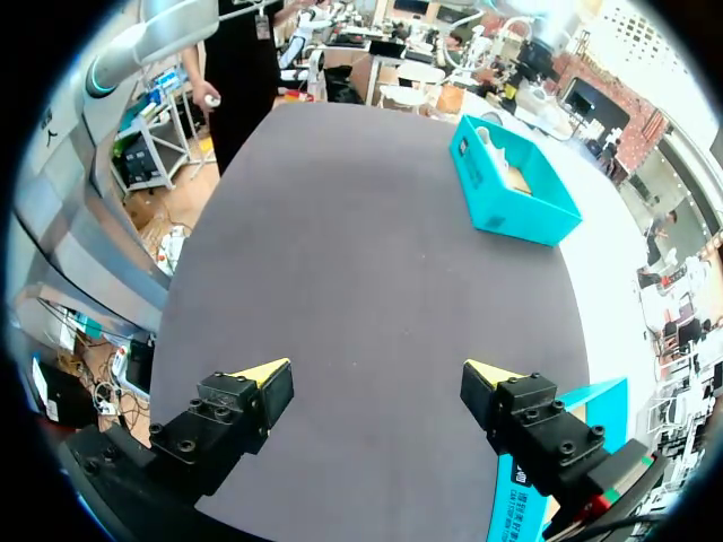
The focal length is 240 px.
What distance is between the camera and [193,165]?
1.485m

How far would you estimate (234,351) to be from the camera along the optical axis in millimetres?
322

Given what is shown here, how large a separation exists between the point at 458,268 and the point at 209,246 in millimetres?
512

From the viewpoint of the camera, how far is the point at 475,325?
412mm

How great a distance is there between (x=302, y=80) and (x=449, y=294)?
2.843 m

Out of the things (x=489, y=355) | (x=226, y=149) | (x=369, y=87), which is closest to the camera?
(x=489, y=355)

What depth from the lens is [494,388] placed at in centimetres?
7.9

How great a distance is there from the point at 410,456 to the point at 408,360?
0.164 metres

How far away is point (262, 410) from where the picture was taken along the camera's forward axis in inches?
2.92

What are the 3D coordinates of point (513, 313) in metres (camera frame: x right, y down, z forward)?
(0.284, 0.075, 0.438)

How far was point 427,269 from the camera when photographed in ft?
1.478

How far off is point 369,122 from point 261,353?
75.5 centimetres

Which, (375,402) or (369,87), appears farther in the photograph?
(369,87)

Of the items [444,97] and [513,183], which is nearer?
[513,183]

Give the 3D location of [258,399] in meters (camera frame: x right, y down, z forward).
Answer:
(-0.045, 0.046, 0.073)

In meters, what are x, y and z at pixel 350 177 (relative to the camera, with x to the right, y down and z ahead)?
(-0.066, -0.240, 0.534)

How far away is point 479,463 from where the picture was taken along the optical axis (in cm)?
29.3

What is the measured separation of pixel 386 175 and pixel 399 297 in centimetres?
32.5

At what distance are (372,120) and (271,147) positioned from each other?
36.2 cm

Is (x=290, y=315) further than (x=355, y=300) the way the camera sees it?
No

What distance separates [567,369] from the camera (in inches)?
15.62

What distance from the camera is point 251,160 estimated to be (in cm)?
52.2

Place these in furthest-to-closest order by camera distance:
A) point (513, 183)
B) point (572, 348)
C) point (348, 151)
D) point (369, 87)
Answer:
point (369, 87) → point (513, 183) → point (348, 151) → point (572, 348)
